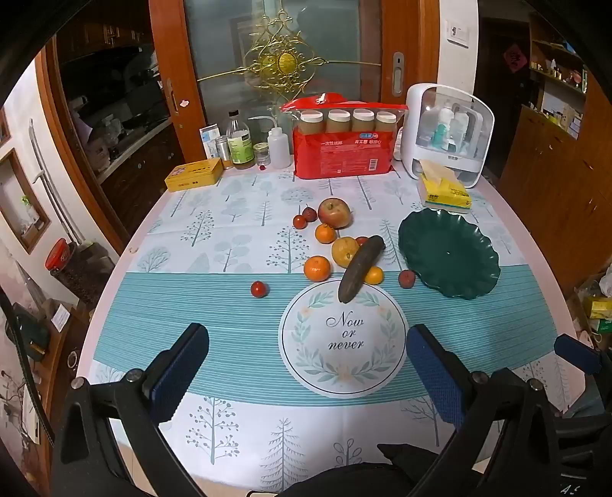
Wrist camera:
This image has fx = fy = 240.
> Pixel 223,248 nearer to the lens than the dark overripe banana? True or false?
false
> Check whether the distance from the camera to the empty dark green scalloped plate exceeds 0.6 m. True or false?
false
